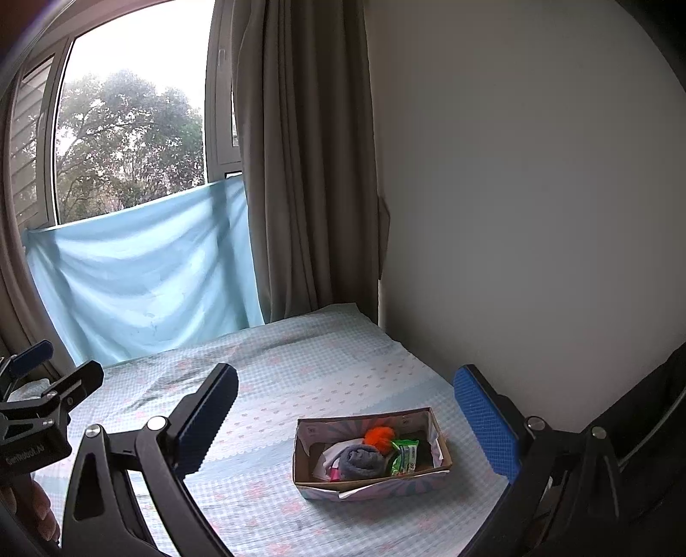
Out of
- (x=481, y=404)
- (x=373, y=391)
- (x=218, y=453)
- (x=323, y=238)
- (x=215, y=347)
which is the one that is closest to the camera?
(x=481, y=404)

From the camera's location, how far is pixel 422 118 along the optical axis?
2.239 feet

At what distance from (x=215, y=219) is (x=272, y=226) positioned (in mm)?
293

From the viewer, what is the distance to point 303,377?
0.778 meters

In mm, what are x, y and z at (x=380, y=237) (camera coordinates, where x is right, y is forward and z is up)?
(168, 1115, 229)

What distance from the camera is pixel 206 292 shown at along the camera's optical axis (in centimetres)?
108.1

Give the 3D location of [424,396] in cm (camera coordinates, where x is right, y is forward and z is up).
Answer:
(23.7, 68.6, -30.5)

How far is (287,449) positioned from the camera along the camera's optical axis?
55.2 centimetres

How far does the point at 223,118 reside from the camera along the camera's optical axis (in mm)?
835

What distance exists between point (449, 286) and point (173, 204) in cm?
110.5

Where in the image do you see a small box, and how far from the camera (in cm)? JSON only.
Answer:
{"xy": [370, 482], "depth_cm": 38.8}

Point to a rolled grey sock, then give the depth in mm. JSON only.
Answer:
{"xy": [362, 461], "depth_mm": 433}

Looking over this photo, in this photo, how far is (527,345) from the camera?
55.9cm

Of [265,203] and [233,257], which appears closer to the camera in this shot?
[265,203]

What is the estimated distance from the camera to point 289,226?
963mm

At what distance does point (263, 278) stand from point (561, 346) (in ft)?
3.466

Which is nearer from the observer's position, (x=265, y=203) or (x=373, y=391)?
(x=373, y=391)

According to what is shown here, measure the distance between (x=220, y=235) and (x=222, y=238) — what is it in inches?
0.72

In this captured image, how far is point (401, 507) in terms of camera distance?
0.393 meters
